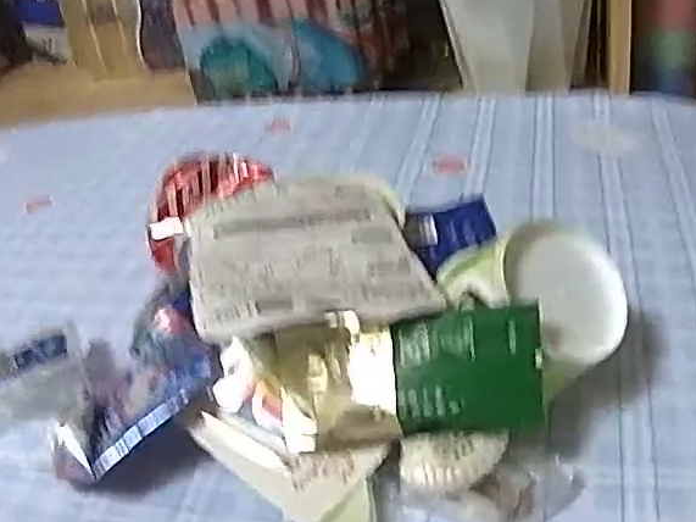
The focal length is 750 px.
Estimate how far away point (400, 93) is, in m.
0.754
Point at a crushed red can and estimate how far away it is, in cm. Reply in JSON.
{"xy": [196, 178], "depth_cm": 49.9}
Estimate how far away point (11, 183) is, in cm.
66.2
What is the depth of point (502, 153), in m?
0.578
